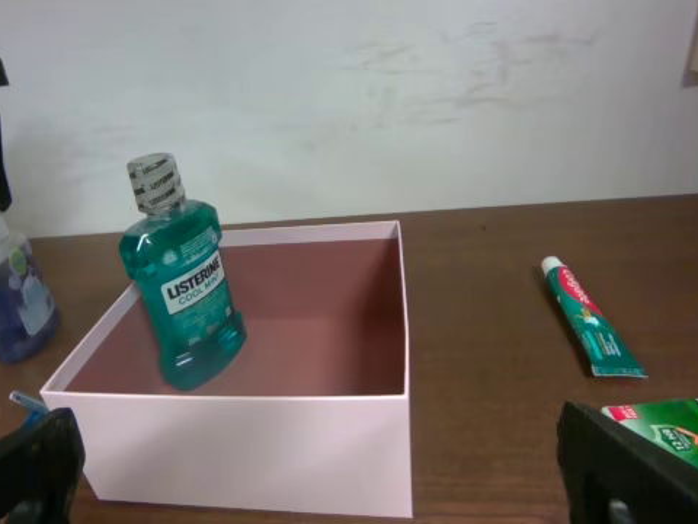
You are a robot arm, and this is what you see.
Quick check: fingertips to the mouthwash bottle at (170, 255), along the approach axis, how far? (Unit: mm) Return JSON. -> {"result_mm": 219}
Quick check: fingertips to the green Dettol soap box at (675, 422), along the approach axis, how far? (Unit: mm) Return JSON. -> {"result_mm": 125}
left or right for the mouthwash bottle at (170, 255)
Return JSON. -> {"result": "left"}
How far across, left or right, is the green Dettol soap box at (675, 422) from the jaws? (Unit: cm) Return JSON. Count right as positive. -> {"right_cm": 20.0}
